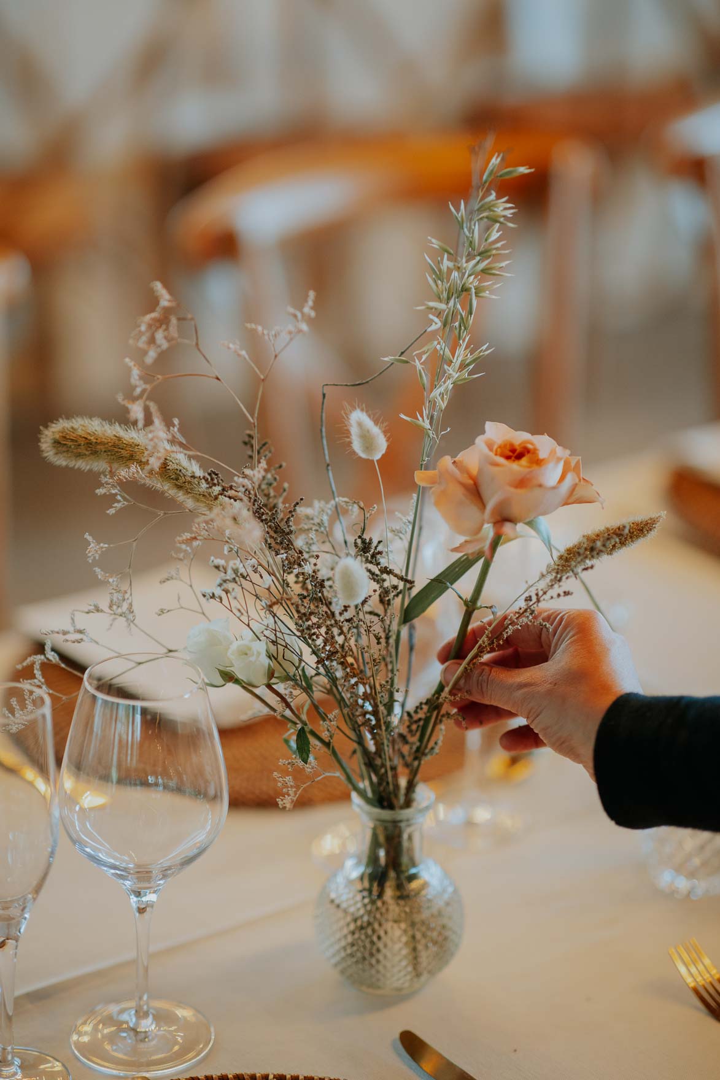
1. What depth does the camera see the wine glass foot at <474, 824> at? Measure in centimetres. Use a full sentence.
Relative to the camera, the wine glass foot at <474, 824> sits at a depth of 118.0 cm.
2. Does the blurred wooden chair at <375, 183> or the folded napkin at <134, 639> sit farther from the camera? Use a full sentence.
Ranking the blurred wooden chair at <375, 183> and the folded napkin at <134, 639> by depth, the farther comes out as the blurred wooden chair.
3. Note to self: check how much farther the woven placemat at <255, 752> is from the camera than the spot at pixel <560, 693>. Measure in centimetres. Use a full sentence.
Subtracting the depth of the spot at pixel <560, 693> from that of the woven placemat at <255, 752> gives 27.1 cm.
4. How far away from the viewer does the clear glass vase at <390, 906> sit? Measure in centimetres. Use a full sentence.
The estimated depth of the clear glass vase at <390, 906> from the camera is 97.9 cm.
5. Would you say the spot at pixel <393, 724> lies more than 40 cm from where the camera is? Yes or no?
yes
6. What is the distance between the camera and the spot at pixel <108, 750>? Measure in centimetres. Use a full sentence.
The spot at pixel <108, 750> lies at roughly 90.0 cm from the camera.
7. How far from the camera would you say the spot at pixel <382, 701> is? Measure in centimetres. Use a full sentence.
The distance between the camera and the spot at pixel <382, 701> comes out to 94.0 cm.
